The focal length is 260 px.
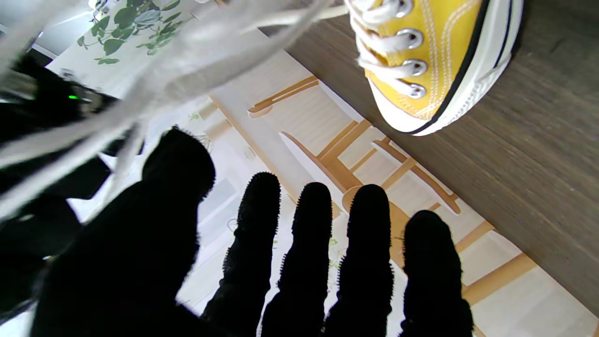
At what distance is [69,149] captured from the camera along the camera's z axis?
9.3 cm

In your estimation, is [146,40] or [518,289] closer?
[518,289]

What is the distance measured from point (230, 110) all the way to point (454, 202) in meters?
0.375

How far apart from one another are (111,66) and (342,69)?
2.018 ft

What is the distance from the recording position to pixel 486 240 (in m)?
0.275

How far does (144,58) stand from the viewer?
0.606 metres

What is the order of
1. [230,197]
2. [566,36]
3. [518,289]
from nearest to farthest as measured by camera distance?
[566,36] < [518,289] < [230,197]

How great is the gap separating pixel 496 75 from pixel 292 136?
0.305 meters

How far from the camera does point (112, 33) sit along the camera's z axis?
68.8 cm

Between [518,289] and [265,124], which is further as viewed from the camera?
[265,124]

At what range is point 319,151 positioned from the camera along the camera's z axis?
38.2cm

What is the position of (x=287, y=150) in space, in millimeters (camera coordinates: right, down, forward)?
(-5, -48, 400)

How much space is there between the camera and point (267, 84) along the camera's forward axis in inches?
18.16

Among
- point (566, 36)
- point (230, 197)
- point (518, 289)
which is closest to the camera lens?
point (566, 36)

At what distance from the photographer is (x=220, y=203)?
409 mm

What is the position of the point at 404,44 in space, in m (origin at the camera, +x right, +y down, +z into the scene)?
(0.044, -0.053, 0.097)

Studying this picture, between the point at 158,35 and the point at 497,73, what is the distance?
0.724 meters

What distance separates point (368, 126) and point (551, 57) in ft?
0.879

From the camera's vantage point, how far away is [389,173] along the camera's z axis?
1.108 feet

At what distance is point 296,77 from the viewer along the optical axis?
0.451 metres

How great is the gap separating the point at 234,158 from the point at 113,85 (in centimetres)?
41.3

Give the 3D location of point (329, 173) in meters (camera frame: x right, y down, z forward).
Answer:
(0.056, -0.012, 0.364)

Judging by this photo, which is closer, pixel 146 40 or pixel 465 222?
pixel 465 222
